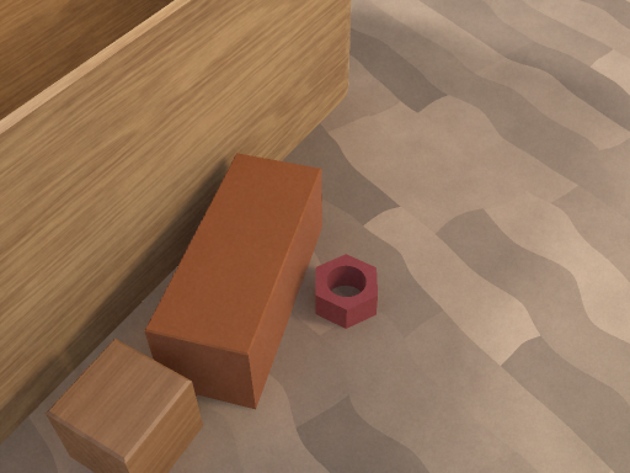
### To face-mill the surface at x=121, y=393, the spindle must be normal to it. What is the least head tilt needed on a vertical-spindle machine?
~0°.

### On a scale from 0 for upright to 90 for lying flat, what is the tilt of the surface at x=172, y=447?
~0°.

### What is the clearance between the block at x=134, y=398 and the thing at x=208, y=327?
~7mm.

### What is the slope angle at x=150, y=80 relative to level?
~90°.

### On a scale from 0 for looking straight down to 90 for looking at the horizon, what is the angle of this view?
~42°.

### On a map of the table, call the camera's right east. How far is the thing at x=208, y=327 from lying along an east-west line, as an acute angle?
~75°.

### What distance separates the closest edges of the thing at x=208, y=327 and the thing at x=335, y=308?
~8mm.

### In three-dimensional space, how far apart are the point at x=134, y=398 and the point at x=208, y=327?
~43mm.

